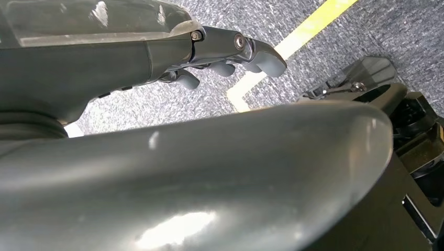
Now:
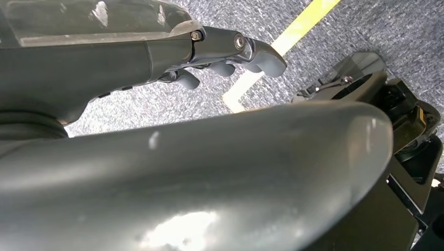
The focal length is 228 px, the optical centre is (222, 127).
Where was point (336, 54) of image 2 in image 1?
[347, 57]
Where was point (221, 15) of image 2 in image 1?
[231, 9]
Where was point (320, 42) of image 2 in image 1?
[331, 44]
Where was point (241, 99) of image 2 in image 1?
[245, 96]
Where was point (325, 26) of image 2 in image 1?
[337, 27]
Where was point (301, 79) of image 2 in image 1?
[308, 80]
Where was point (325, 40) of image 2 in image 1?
[336, 42]
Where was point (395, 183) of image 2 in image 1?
[410, 205]
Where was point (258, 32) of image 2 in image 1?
[268, 29]
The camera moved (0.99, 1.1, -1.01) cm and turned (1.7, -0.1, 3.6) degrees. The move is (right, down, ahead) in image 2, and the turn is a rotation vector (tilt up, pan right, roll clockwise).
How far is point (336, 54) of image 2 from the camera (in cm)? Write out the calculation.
In image 1: (347, 57)
Lens distortion: small
Corrected for the turn = (347, 57) rotated by (-1.7, 0.1, -3.6) degrees = (342, 57)
Shift in x = 342 - 336 = 6 px, too small to triangulate
Depth ≈ 67.8 cm
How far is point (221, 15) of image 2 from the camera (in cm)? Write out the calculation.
In image 1: (231, 9)
Lens distortion: small
Corrected for the turn = (231, 9) rotated by (-1.7, 0.1, -3.6) degrees = (224, 17)
Shift in x = 224 - 221 = 3 px, too small to triangulate
Depth ≈ 80.8 cm
